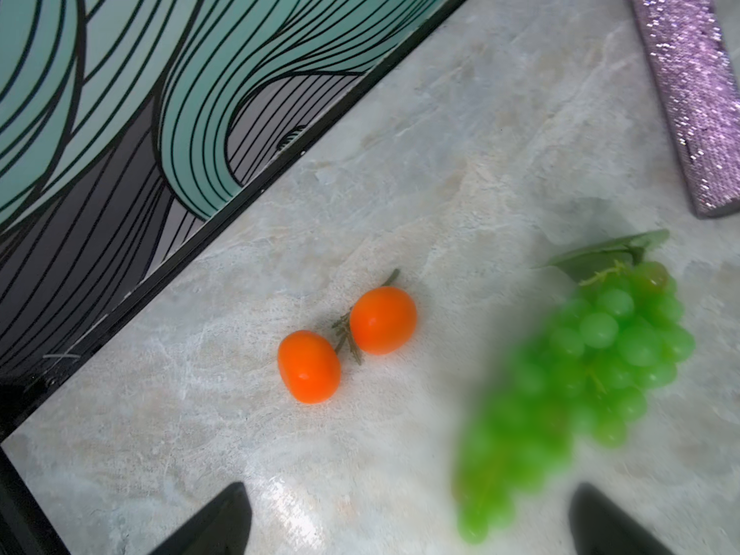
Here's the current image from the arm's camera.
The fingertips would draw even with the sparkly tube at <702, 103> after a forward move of 197 millimeters.
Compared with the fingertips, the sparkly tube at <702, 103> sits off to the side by 203 millimeters right.
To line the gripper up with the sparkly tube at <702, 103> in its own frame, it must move 101 millimeters up.
